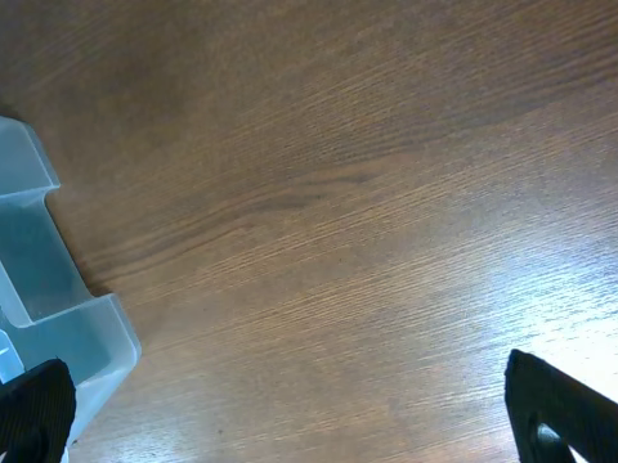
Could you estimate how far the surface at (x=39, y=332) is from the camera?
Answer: 0.260 metres
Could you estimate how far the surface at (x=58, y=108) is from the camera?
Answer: 0.334 metres
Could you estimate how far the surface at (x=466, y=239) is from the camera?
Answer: 0.315 metres
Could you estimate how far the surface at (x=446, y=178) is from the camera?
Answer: 0.310 metres
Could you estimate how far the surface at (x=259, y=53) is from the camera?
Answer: 0.310 metres
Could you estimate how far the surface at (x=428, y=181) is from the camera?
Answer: 0.311 metres
